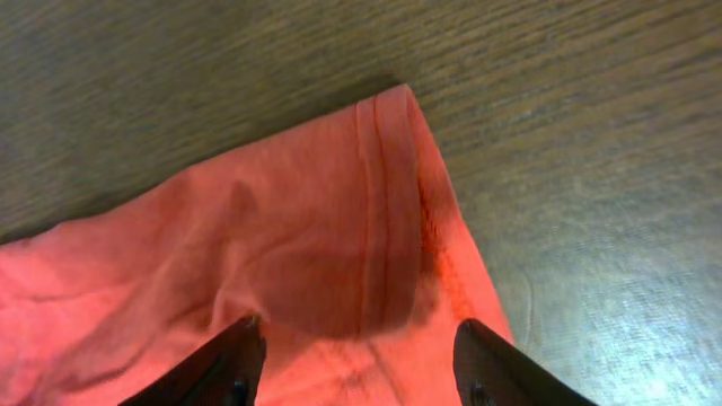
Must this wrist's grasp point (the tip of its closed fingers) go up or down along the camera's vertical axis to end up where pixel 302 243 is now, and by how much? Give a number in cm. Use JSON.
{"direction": "up", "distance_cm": 2.2}

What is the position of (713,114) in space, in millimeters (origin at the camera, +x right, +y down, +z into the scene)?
(90, -22, 92)

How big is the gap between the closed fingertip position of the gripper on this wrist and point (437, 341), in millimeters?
31

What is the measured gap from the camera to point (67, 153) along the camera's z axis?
131 mm

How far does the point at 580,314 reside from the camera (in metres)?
0.104

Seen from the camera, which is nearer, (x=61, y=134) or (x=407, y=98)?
(x=407, y=98)

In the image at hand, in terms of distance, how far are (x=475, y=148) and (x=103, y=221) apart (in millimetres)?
126

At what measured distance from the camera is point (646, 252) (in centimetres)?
9.9

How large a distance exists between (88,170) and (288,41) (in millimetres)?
86

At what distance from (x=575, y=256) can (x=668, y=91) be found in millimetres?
48

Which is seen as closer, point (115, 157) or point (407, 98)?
point (407, 98)

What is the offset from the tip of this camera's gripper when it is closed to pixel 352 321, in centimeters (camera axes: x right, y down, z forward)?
(-0.1, 0.2, 1.7)

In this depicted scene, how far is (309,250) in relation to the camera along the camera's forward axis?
11.1cm

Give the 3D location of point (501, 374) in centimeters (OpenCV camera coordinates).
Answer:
(2.6, 3.2, 6.7)

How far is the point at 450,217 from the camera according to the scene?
0.106 meters

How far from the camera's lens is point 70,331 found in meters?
0.136

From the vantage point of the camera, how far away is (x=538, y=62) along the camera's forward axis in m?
0.098

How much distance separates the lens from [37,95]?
13.0cm

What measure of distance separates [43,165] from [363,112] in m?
0.121

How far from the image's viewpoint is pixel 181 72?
0.387 ft

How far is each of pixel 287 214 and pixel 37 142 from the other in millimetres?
100

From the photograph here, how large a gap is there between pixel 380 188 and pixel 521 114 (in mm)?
44

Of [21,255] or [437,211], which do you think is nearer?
[437,211]

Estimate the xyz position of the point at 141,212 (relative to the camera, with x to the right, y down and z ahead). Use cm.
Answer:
(-7.4, 0.4, 12.4)

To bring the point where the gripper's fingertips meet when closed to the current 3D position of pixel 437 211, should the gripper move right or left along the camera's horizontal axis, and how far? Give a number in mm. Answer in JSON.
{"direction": "right", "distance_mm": 23}
